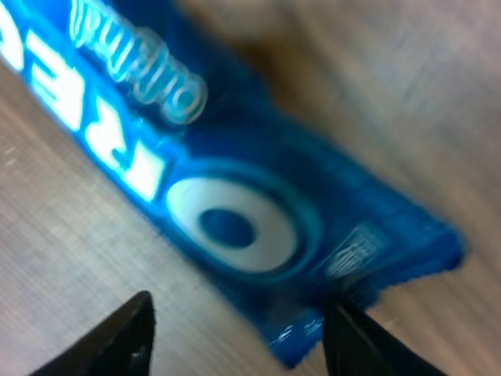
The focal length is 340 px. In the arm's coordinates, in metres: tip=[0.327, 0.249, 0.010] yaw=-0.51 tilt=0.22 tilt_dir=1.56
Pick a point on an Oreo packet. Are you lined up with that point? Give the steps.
Oreo packet: pixel (299, 233)
Where the gripper would land: (242, 279)
Gap right in the picture ~ 0.015 m
Gap up in the picture ~ 0.031 m
Picture right, in the arm's axes = (cos(yaw), sin(yaw)) = (cos(-0.51), sin(-0.51)) = (0.873, -0.488)
Picture up, in the arm's axes = (-sin(yaw), cos(yaw)) = (0.488, 0.873)
Move = gap right * picture right + gap up * picture up = 0.015 * (0.873, -0.488) + 0.031 * (0.488, 0.873) = (0.028, 0.020) m
Target = tip + move = (0.327, 0.249) + (0.028, 0.020) = (0.355, 0.269) m
Length of the move = sqrt(0.028**2 + 0.020**2) = 0.034 m
Lined up (within 0.02 m)? 0.034 >= 0.02, so no
